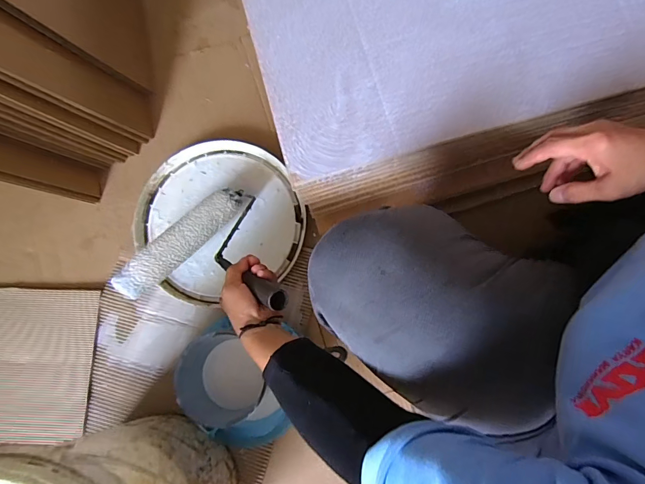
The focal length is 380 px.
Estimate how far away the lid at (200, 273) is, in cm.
73.5
